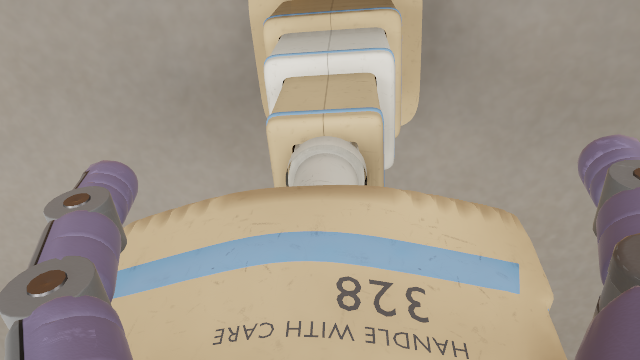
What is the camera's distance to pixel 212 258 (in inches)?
15.04

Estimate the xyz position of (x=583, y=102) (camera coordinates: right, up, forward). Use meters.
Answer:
(0.938, 0.276, 1.594)

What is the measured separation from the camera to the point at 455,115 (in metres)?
1.65

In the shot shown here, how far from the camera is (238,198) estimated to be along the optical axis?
441 millimetres

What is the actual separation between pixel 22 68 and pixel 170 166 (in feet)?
2.06

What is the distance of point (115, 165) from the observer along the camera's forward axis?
13.6 centimetres

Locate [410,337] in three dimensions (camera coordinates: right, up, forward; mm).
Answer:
(63, -110, 314)

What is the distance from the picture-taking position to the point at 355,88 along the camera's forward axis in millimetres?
786

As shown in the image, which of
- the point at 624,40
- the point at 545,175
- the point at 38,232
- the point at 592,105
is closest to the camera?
the point at 624,40

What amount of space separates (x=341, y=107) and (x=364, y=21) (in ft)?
1.38

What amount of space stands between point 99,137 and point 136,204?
0.32 m

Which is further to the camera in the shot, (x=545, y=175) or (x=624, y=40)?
(x=545, y=175)

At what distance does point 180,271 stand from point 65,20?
1.53 m

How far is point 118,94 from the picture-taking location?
167.8cm

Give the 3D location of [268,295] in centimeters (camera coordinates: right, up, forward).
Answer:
(-3.9, -8.7, 33.6)

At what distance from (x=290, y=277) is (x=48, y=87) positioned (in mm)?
1718

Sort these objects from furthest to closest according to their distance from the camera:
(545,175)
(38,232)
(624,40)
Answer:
(38,232)
(545,175)
(624,40)

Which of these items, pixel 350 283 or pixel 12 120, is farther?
pixel 12 120

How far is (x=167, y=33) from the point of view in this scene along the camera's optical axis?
155.5 cm

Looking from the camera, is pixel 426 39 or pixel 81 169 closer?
pixel 426 39

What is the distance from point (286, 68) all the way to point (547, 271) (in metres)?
1.67

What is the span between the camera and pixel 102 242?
0.347 ft

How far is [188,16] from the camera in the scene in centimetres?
152.3
